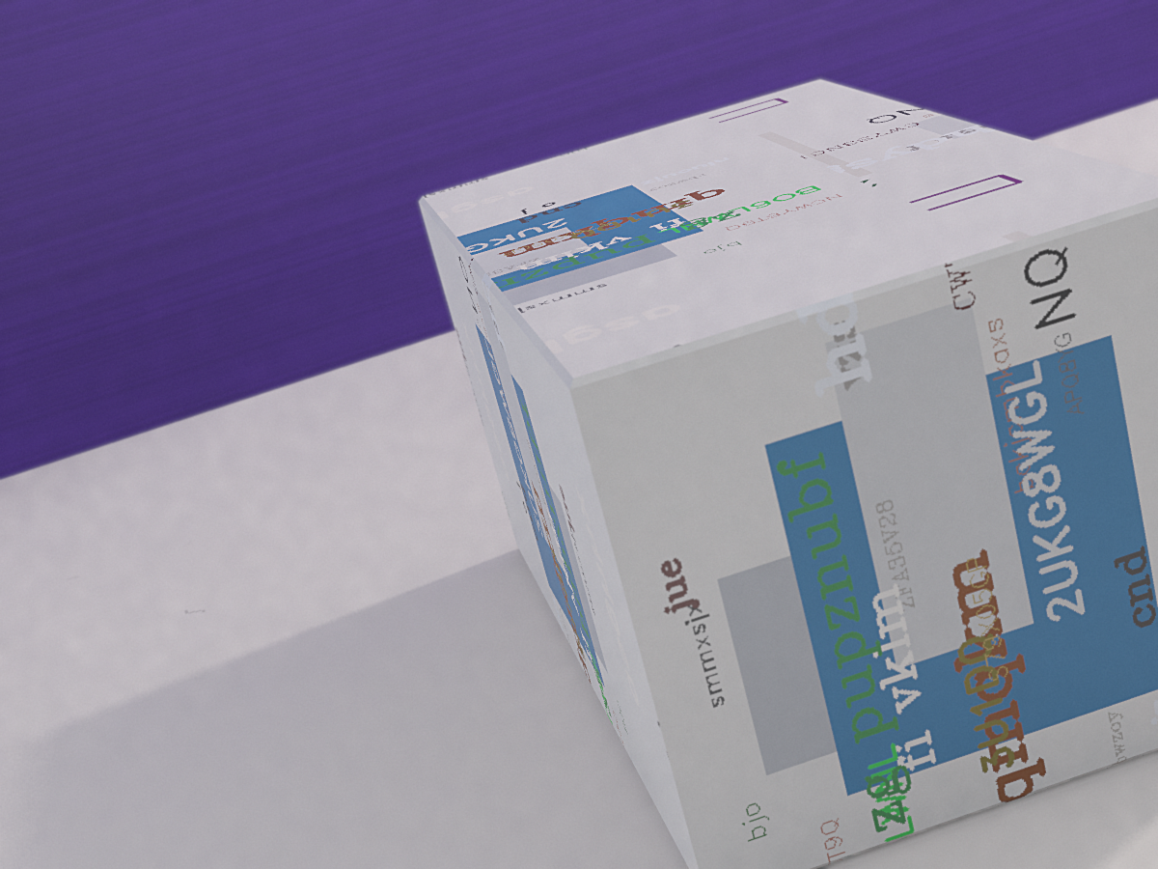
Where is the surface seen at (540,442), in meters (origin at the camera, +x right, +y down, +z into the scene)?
(-0.005, 0.001, 0.239)

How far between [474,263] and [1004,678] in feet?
0.298

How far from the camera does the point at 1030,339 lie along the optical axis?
0.203 meters

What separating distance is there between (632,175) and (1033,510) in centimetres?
9.8

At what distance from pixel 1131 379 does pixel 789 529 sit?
0.134 ft

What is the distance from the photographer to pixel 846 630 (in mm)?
208

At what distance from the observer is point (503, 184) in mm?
303

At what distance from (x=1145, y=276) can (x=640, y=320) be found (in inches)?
2.14

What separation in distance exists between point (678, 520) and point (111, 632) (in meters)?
0.174

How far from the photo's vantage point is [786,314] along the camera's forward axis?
198 mm

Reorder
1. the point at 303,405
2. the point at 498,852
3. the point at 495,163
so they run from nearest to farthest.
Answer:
the point at 498,852 < the point at 303,405 < the point at 495,163

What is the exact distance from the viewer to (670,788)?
0.707 ft

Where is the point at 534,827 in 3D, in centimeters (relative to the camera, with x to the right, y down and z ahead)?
(-0.6, 5.0, 24.1)

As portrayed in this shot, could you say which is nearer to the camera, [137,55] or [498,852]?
[498,852]

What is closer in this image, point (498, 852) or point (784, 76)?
point (498, 852)

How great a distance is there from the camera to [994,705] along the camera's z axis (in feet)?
0.704

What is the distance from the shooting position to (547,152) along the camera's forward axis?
62.2cm

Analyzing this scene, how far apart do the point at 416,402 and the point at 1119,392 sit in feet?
0.803

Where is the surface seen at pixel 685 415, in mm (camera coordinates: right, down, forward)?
(11, -2, 198)

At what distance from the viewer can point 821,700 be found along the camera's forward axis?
0.210m

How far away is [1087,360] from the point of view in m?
0.205

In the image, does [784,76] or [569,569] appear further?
[784,76]

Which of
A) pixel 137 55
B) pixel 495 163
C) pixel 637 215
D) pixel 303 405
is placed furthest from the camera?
pixel 495 163
